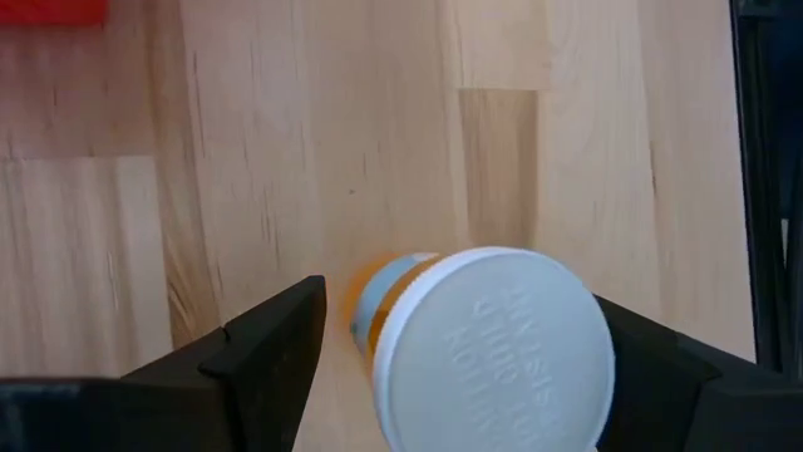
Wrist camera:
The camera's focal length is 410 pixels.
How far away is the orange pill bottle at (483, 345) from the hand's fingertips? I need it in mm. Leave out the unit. 39
